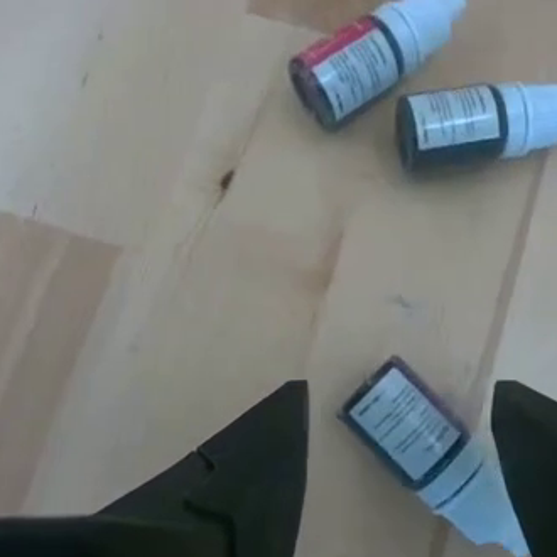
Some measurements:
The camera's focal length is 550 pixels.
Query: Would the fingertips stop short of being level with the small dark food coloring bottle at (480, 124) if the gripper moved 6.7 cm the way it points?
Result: No.
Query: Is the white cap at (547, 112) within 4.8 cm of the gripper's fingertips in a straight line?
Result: No.
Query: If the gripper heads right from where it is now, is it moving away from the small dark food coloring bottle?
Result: No.
